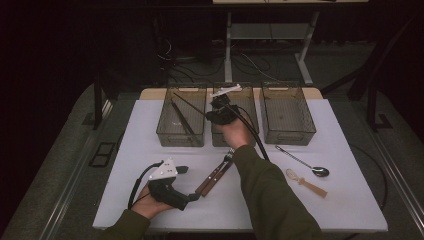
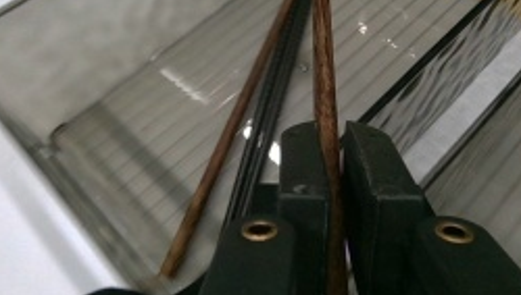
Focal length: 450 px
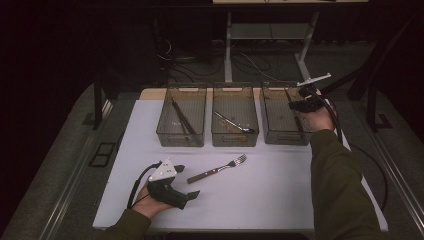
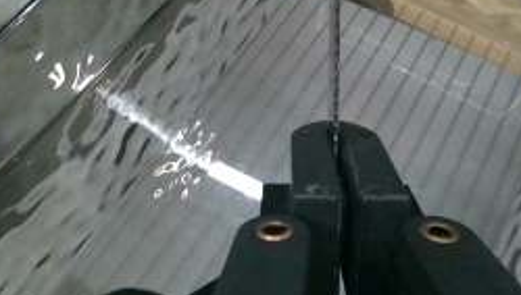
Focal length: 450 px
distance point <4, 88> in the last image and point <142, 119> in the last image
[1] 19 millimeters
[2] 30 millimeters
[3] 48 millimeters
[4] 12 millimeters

[3] 48 millimeters

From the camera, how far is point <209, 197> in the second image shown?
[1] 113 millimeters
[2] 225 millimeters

[2] 225 millimeters

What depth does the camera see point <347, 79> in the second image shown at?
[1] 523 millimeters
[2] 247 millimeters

[2] 247 millimeters

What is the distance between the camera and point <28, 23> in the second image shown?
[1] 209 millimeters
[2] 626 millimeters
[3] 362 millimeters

[1] 209 millimeters

